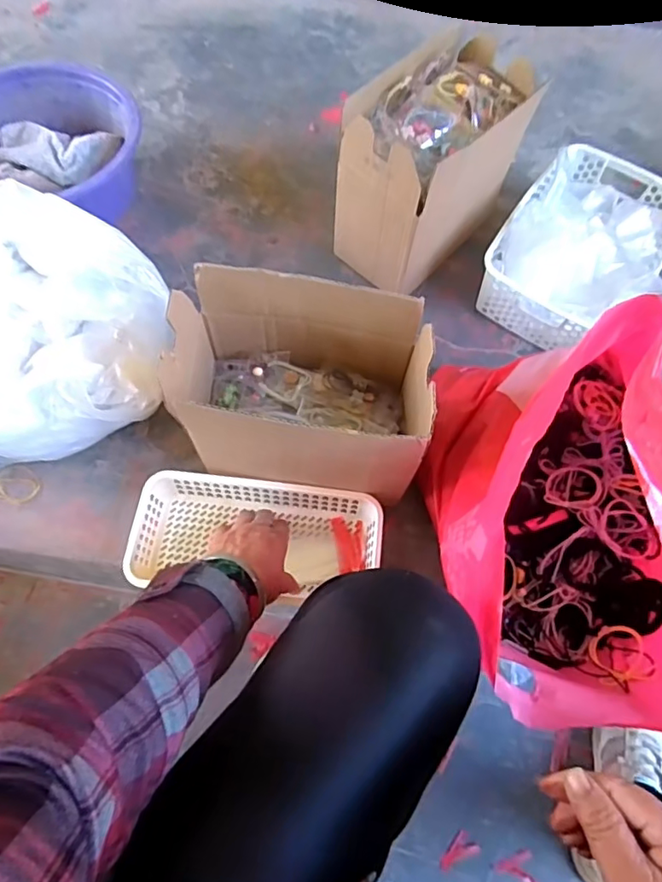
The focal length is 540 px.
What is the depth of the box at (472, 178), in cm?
72.9
